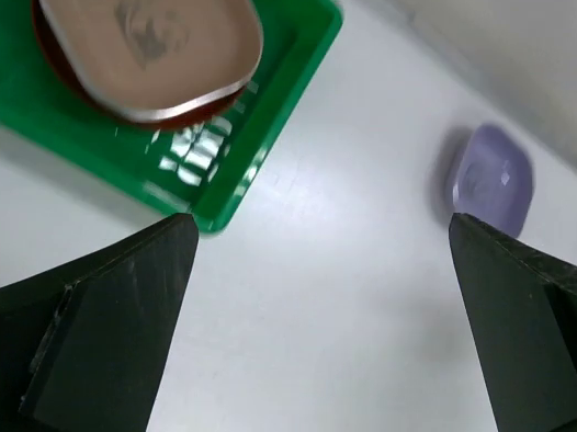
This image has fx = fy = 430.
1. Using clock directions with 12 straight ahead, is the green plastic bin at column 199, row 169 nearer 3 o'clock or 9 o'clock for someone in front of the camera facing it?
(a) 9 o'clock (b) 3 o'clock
b
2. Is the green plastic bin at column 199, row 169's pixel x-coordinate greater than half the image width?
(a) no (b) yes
a
